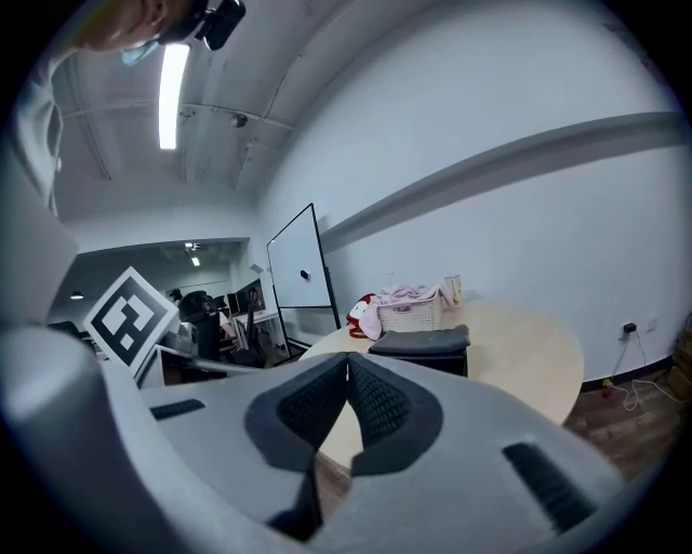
Depth comparison between the spot at pixel (287, 305) and the spot at pixel (337, 182): which is farther?
A) the spot at pixel (287, 305) B) the spot at pixel (337, 182)
A)
Say the depth of the spot at pixel (343, 214).
A) 2.4 m B) 1.2 m C) 0.6 m D) 0.3 m
B)
which is deeper the spot at pixel (298, 282) or the spot at pixel (204, 205)
A) the spot at pixel (298, 282) B) the spot at pixel (204, 205)
B)
What distance separates the spot at pixel (473, 290) from the camera?
A) 0.8 m B) 2.2 m C) 0.5 m D) 1.3 m
A)
What's the distance to the spot at pixel (214, 248) from the camera position?
A) 7.6 m B) 4.4 m
B)
